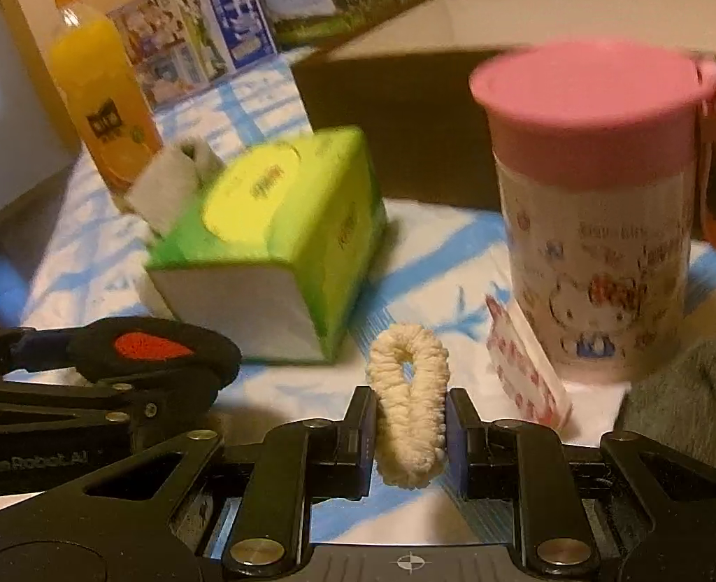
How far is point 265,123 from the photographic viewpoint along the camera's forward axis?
2.109 feet

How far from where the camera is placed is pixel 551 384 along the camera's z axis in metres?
0.176

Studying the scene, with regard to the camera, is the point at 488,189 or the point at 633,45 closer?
the point at 633,45

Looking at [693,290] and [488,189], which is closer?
[693,290]

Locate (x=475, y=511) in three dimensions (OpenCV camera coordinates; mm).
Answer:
(46, 91, 198)

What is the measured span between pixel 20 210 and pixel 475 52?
313.8 centimetres

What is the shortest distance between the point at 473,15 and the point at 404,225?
0.936ft

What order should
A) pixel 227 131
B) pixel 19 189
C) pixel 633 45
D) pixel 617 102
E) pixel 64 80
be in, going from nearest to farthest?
pixel 617 102 → pixel 633 45 → pixel 64 80 → pixel 227 131 → pixel 19 189

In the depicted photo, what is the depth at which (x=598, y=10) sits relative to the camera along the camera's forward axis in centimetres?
40.4

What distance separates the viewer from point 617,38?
1.349 feet

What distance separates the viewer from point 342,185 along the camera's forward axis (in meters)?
0.298

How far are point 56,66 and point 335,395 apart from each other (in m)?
0.480

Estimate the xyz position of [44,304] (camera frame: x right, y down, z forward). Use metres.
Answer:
(-0.319, 0.016, 0.462)

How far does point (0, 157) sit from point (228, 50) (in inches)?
93.09

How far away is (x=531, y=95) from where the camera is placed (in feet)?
0.545

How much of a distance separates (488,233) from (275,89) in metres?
0.550

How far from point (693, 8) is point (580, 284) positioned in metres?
0.359

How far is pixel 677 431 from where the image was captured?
0.154 m

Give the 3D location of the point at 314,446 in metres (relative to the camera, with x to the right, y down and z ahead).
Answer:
(-0.009, 0.031, 0.100)

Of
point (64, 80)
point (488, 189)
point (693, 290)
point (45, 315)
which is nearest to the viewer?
point (693, 290)

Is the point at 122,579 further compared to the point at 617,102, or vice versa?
the point at 617,102

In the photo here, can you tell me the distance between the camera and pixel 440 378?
15.3 centimetres

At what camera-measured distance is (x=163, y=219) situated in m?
0.331
